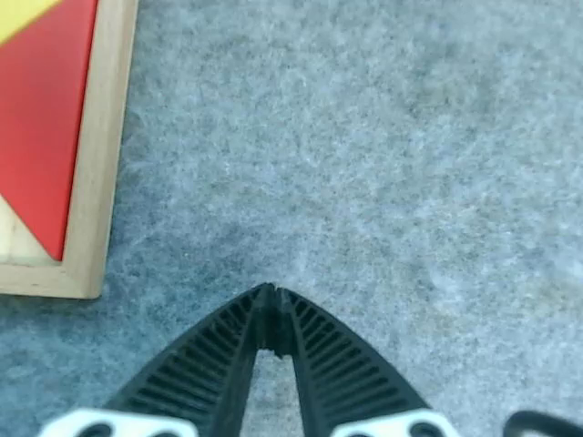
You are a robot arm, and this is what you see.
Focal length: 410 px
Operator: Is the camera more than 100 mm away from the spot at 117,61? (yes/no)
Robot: Yes
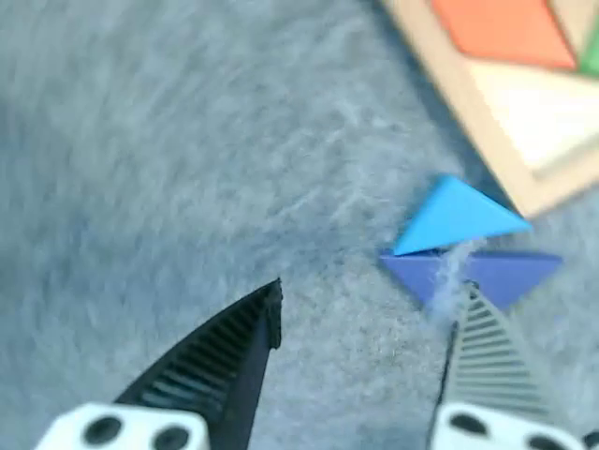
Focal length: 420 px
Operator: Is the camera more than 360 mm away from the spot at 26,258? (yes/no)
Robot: No
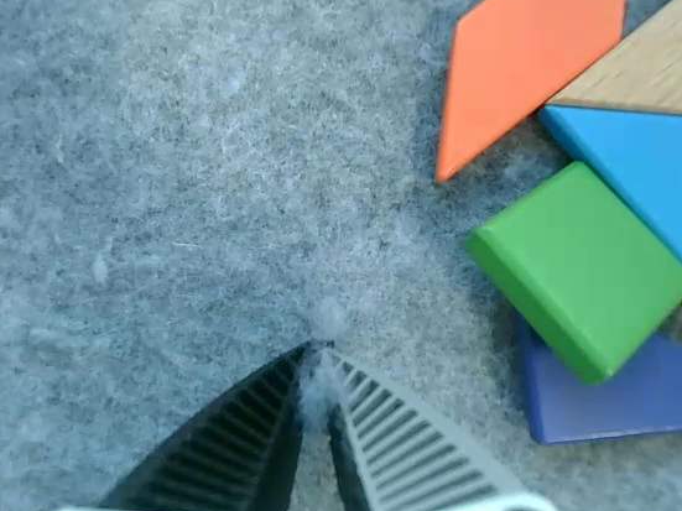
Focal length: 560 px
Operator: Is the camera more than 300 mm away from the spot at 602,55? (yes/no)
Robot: No
